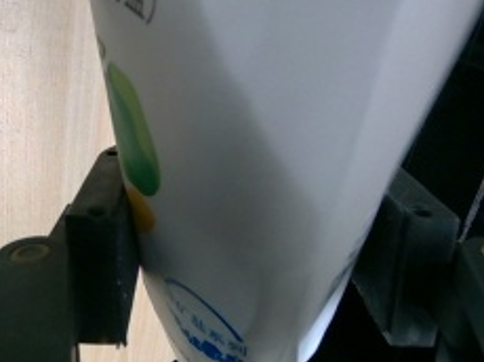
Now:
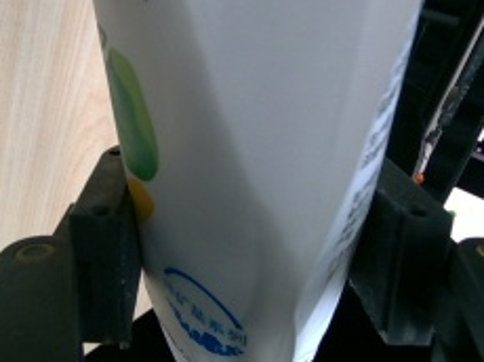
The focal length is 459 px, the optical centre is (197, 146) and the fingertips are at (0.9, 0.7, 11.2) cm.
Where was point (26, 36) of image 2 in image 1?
[74, 58]
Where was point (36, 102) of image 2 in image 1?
[90, 122]
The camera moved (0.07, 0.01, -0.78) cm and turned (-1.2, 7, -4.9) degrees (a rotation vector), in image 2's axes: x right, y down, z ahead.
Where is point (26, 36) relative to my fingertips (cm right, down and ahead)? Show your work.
In image 1: (74, 58)
Lens distortion: small
Without the rotation = (74, 58) rotated by (1.2, -7, 4.9) degrees = (20, 31)
Disparity in x = 20 - 26 = -6 px, too small to triangulate
Estimated depth ≈ 21.0 cm
Right of the camera = (x - centre x) × depth / focal length = (26 - 197) × 21.0 / 459 = -7.8 cm
Down from the camera = (y - centre y) × depth / focal length = (36 - 146) × 21.0 / 459 = -5.0 cm
From the fingertips = (right, down, depth) - fingertips = (-7.8, -5.0, 21.0) - (0.9, 0.7, 11.2) = (-8.7, -5.7, 9.8) cm
Between the fingers? no
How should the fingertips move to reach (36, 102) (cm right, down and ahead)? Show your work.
In image 1: (90, 122)
Lens distortion: small
Without the rotation = (90, 122) rotated by (1.2, -7, 4.9) degrees = (32, 99)
Disparity in x = 32 - 36 = -4 px, too small to triangulate
Estimated depth ≈ 23.1 cm
Right of the camera = (x - centre x) × depth / focal length = (36 - 197) × 23.1 / 459 = -8.1 cm
Down from the camera = (y - centre y) × depth / focal length = (102 - 146) × 23.1 / 459 = -2.2 cm
From the fingertips = (right, down, depth) - fingertips = (-8.1, -2.2, 23.1) - (0.9, 0.7, 11.2) = (-9.0, -2.9, 11.9) cm
Between the fingers? no
